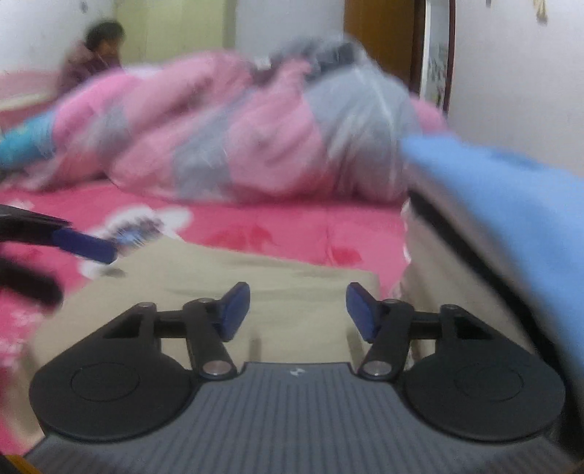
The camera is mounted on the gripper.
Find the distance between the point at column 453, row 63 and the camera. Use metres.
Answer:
1.438 metres
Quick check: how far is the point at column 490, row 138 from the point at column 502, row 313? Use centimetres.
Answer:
154.6 centimetres
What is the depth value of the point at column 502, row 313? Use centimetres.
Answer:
10.0 centimetres
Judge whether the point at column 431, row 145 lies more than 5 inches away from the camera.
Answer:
yes
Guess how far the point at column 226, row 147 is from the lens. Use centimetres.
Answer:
51.5 centimetres
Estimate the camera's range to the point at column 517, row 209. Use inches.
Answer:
3.6 inches
